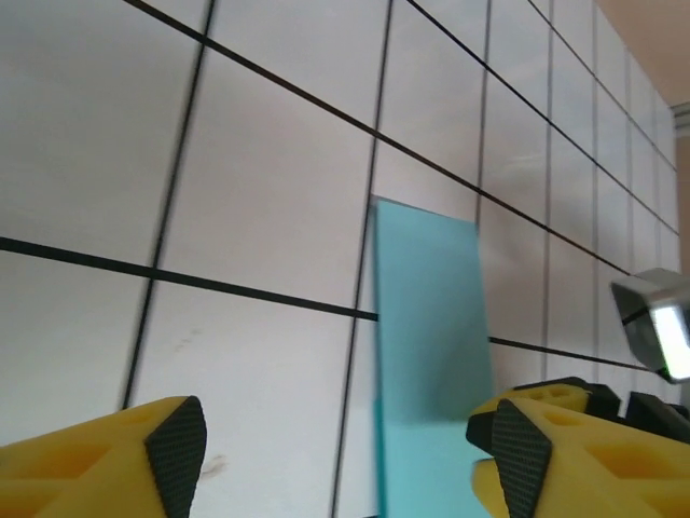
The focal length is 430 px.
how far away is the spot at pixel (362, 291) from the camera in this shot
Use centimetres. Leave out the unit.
22.1
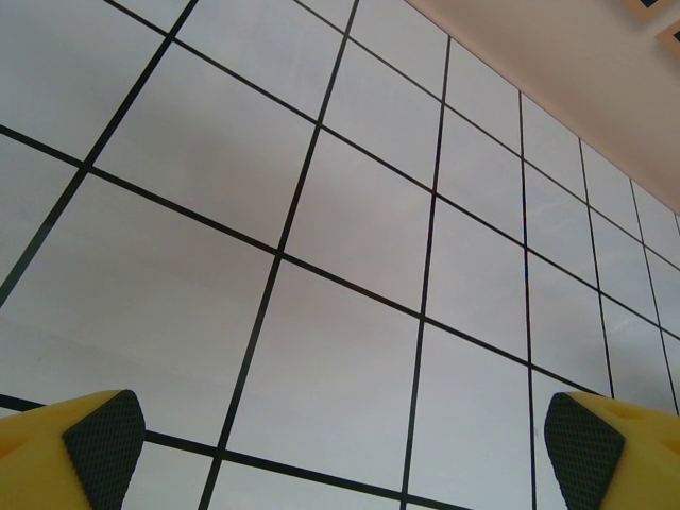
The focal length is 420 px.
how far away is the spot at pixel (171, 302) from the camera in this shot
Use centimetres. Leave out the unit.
18.9
